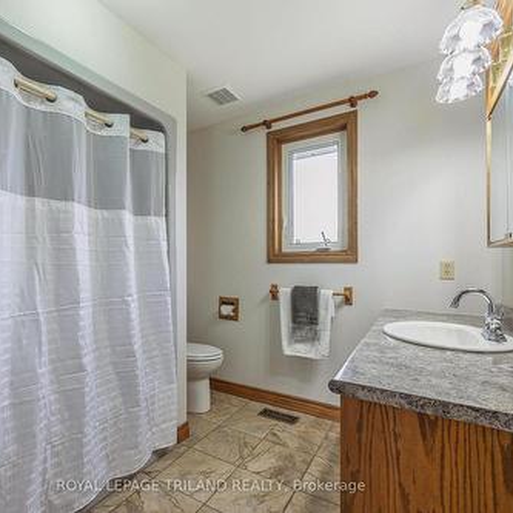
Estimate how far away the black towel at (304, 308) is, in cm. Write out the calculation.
Edge pixels: (304, 285), (304, 326)
Physical size ≈ 27.3 cm
Size in pixels = 326 − 285 = 41 px
Focal length ≈ 330 px
Depth = focal length × physical size / size in pixels = 330 × 27.3 / 41 = 219.7 cm
